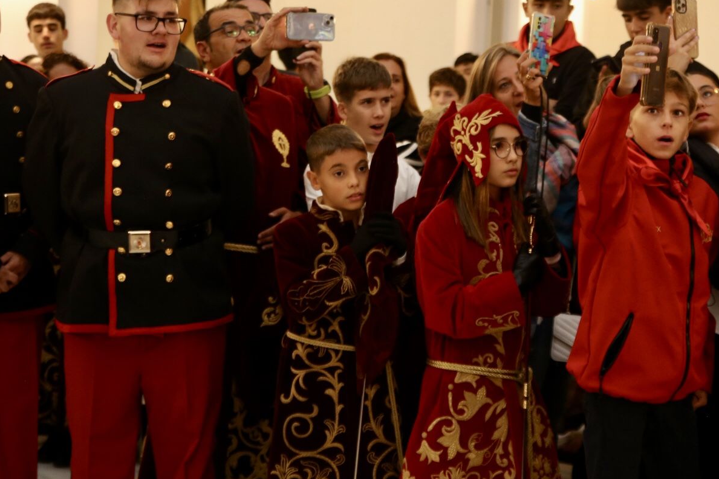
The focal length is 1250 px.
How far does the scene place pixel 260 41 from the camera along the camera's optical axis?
4369mm

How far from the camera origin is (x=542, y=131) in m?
4.27

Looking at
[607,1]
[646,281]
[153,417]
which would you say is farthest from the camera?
[607,1]

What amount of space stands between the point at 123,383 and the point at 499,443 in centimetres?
122

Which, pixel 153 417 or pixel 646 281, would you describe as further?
pixel 153 417

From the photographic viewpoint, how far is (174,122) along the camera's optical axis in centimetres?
397

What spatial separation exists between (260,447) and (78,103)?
144 cm

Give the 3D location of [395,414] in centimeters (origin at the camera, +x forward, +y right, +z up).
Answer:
(391, 11, -54)

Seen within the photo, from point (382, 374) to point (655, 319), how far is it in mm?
925

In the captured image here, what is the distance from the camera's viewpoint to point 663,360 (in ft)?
11.1

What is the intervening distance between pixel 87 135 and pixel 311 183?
0.71 metres

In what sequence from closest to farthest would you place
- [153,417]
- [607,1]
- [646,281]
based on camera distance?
[646,281] → [153,417] → [607,1]

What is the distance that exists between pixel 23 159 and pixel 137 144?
25.5 inches

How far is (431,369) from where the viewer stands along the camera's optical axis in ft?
12.0

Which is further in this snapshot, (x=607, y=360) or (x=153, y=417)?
(x=153, y=417)

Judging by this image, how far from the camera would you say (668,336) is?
3.39 m

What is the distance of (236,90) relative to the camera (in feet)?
14.7

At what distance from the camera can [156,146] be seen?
3.93 meters

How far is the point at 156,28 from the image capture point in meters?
3.95

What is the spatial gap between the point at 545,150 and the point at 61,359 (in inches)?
107

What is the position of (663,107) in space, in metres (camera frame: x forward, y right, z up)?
(3.46, 0.85, 0.37)

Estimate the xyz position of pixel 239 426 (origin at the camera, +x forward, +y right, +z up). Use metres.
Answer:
(4.60, -0.44, -0.68)
